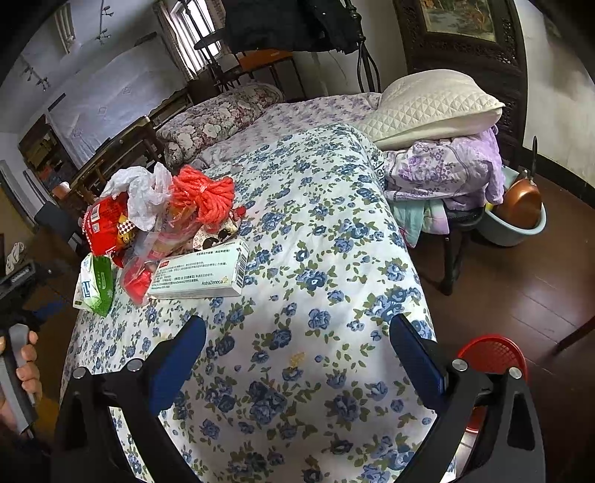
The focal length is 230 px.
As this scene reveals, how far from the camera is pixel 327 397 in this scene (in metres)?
0.107

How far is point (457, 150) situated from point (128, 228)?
18.66 inches

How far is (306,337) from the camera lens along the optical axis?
0.135m

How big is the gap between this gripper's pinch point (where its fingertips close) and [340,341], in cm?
2.8

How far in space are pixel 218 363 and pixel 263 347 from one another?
3.7cm

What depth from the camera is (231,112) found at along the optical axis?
1.129 m

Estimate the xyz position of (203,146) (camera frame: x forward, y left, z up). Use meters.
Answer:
(1.087, 0.519, 0.587)

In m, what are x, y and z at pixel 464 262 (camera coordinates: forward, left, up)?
(0.612, -0.549, -0.030)

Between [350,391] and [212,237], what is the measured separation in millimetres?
173

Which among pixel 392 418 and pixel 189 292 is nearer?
pixel 392 418

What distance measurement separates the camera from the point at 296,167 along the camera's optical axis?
26.8cm

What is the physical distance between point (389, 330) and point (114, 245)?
0.897 feet

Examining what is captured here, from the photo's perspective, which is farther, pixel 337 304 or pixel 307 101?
pixel 307 101

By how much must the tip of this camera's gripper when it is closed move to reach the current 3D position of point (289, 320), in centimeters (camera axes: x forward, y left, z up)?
(1.7, 0.7, -0.7)

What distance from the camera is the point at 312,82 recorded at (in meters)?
1.292

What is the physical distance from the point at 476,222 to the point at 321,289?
0.449 meters

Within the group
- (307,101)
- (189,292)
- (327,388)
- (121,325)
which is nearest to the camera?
(327,388)

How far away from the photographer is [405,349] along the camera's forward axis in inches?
3.52

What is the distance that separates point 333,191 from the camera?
8.34 inches

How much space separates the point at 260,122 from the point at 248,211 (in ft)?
4.082

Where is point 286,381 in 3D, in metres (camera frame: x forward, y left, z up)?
(0.119, 0.007, -0.075)

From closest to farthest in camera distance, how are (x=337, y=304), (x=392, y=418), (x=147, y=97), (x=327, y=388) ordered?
(x=392, y=418), (x=327, y=388), (x=337, y=304), (x=147, y=97)

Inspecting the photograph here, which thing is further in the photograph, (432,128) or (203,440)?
(432,128)

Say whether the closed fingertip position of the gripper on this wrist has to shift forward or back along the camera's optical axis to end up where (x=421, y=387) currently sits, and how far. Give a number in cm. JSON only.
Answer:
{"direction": "back", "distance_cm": 6.0}

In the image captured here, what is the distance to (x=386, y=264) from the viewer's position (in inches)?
5.82

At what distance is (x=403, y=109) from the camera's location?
1.232 ft

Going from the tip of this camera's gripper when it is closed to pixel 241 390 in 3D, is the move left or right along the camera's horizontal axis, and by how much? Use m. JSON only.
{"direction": "left", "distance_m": 0.037}
